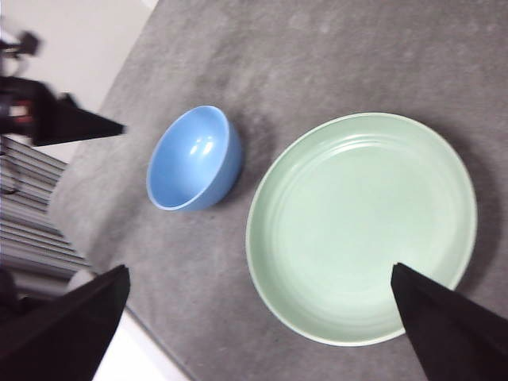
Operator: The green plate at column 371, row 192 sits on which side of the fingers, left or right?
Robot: right
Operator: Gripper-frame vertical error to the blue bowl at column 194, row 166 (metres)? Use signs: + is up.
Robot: -0.074
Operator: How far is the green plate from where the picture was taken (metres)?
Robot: 0.319
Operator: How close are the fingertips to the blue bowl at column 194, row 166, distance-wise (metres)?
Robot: 0.377
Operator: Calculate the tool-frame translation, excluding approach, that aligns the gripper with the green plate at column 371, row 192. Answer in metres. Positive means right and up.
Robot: (0.098, -0.046)
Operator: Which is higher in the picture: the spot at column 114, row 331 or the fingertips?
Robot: the fingertips
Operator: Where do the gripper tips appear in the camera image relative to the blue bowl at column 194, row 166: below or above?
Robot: below
